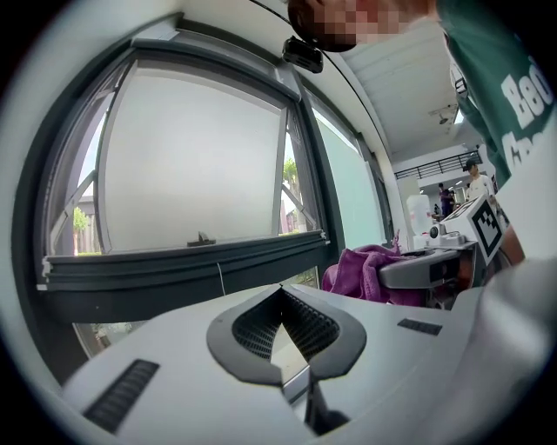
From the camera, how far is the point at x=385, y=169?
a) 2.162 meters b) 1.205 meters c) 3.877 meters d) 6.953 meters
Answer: a)
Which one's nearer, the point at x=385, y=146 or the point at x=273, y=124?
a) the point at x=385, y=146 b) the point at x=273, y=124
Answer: b)
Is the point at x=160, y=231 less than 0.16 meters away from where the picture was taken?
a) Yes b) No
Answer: b)
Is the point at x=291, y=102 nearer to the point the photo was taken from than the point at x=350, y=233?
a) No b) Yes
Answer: b)
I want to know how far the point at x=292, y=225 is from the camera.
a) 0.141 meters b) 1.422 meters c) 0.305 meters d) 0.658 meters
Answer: d)
